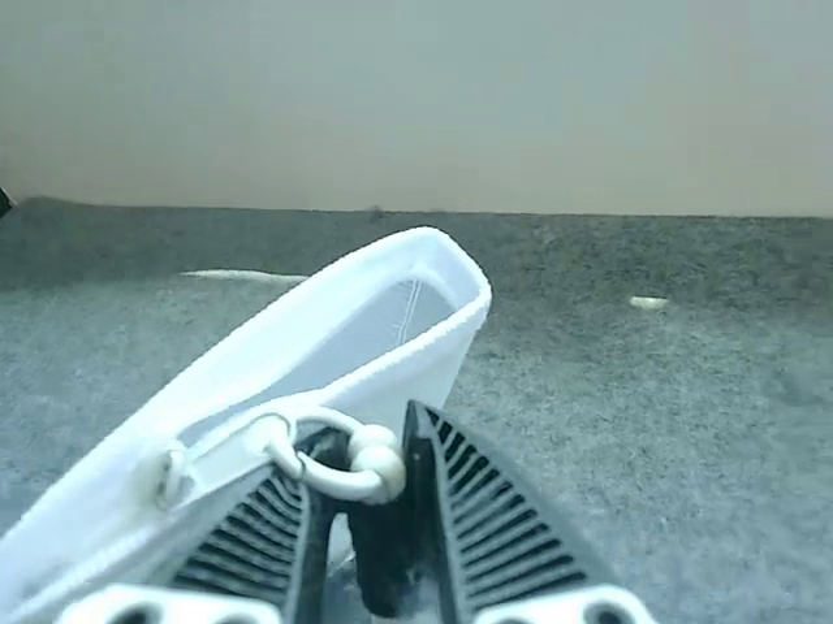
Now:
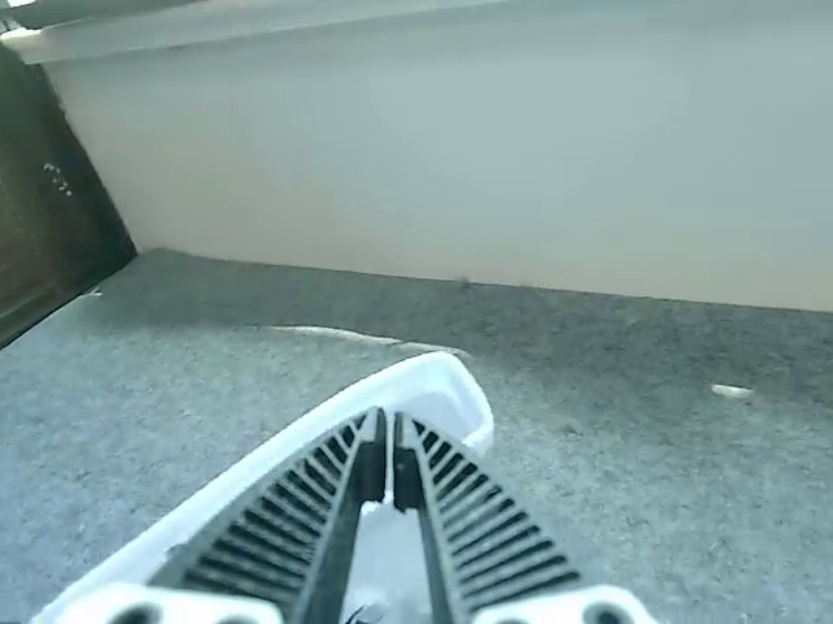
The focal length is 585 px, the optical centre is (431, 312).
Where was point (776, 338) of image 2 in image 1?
[689, 246]
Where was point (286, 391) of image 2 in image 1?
[191, 341]
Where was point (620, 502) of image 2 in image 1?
[543, 422]
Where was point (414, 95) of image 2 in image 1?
out of view
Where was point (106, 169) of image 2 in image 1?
out of view
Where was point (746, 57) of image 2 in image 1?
out of view
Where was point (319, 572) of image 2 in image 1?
on the gripper
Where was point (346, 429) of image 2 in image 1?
on the gripper
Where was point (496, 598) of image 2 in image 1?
on the gripper
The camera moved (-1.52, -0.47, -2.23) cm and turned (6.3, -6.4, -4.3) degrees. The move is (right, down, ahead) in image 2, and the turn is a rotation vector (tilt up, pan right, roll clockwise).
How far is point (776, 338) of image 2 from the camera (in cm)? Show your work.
Same point in image 1: (689, 246)
Lens distortion: small
Corrected for the turn = (689, 246) rotated by (-6.3, 6.4, 4.3) degrees = (772, 332)
Shift in y = 332 - 338 = -6 px, too small to triangulate
Depth by eye: about 41.1 cm
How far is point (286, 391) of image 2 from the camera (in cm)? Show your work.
Same point in image 1: (191, 341)
Lens distortion: small
Corrected for the turn = (191, 341) rotated by (-6.3, 6.4, 4.3) degrees = (259, 388)
Shift in x = 259 - 286 = -27 px
Pixels from centre = 259 - 431 = -172 px
Depth = (focal length * move right - pixels from centre * move ahead) / shift = (585 * (-1.52) - (-172) * (-2.23)) / (-27) = (-889.2 - 383.56) / (-27) = -1272.76 / (-27) = 47.1 cm
